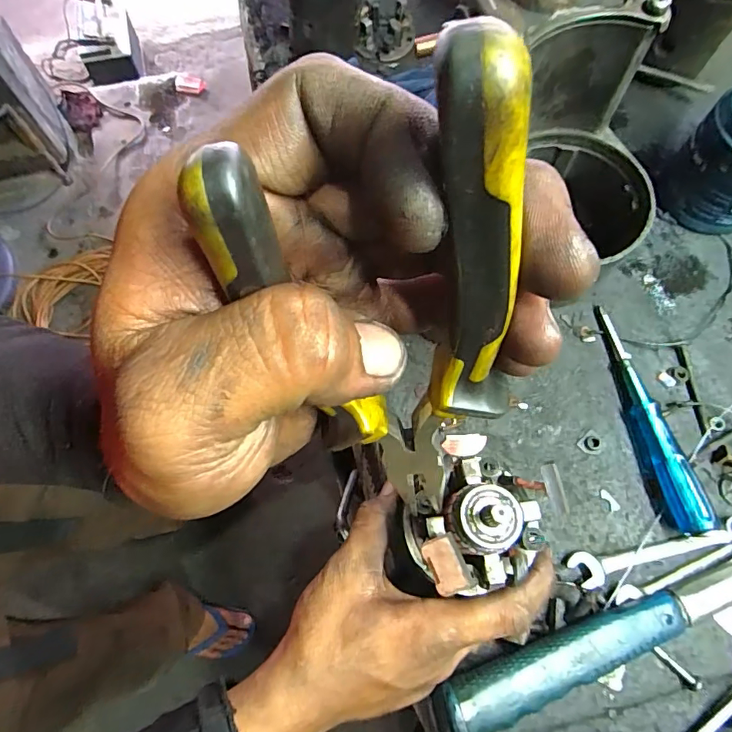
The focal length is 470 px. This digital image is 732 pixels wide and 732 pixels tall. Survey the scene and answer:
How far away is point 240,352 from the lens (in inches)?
3.65

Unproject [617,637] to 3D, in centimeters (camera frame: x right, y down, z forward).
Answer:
(16.9, 18.3, 32.0)

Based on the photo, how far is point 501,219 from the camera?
8.8cm

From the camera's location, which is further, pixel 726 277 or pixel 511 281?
pixel 726 277

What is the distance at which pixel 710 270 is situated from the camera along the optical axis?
45.4 cm

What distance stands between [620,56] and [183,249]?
208mm

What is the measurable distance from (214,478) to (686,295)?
0.482 m

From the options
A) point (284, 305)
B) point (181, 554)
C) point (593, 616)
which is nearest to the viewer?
point (284, 305)

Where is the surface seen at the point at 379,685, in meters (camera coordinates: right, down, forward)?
(0.006, 0.163, 0.239)

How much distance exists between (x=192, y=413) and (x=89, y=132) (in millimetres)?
1920

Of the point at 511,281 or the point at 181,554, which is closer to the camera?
the point at 511,281

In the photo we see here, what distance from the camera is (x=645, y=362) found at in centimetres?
42.5

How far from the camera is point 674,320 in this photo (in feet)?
1.442

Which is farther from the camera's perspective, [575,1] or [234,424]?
[575,1]

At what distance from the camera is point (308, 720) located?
23.7 centimetres

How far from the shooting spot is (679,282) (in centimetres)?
45.1

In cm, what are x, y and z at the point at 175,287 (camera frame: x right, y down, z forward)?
(-4.3, -1.7, 10.6)

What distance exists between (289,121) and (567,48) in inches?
6.76

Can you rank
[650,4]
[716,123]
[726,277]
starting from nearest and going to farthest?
[650,4] < [716,123] < [726,277]

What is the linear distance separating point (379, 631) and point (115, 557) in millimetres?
1118

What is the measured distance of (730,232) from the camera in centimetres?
46.5

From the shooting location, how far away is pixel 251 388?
94 mm

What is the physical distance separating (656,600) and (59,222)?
172.8 centimetres
